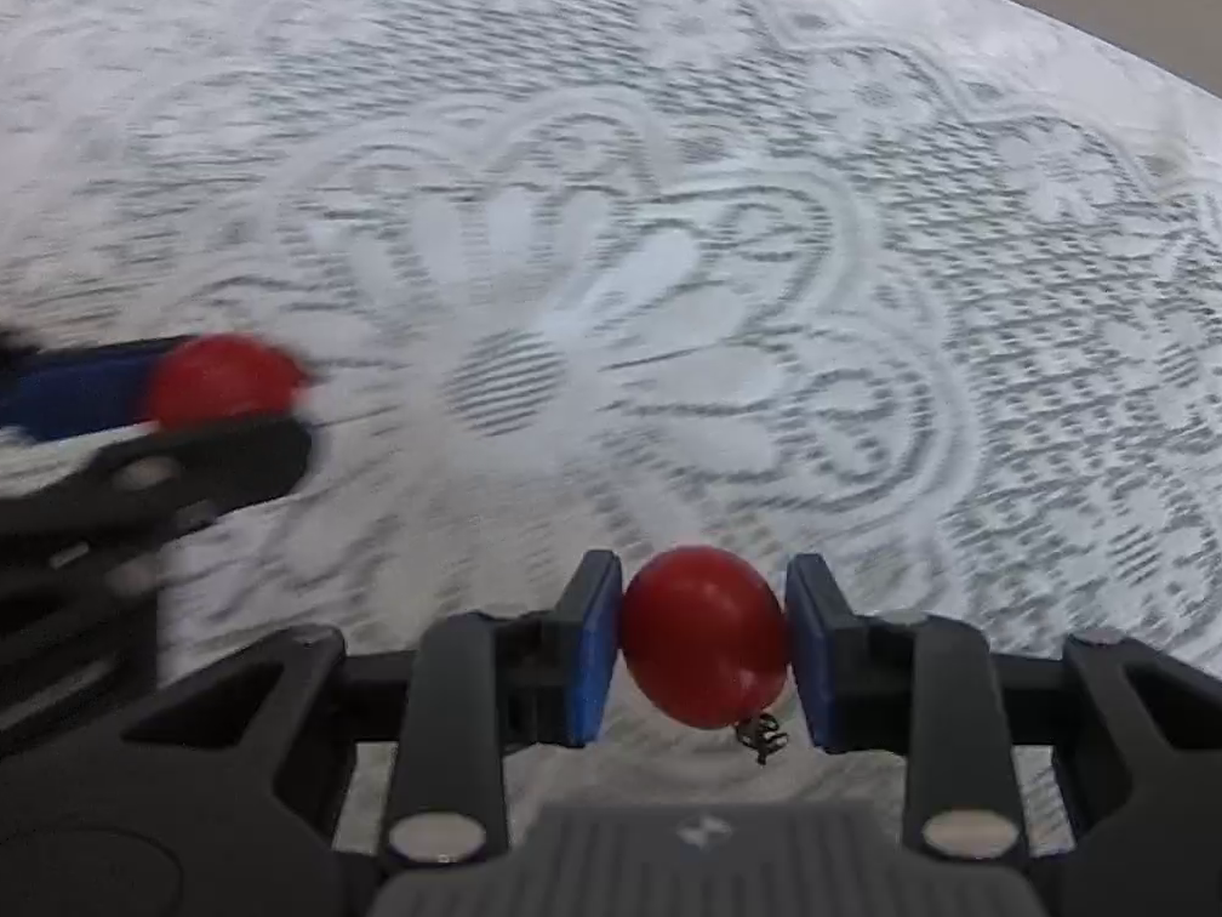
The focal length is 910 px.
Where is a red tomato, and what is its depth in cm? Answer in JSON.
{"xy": [702, 630], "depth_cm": 13.5}
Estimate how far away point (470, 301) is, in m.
0.260
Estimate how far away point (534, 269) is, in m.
0.268
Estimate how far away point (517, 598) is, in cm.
21.2
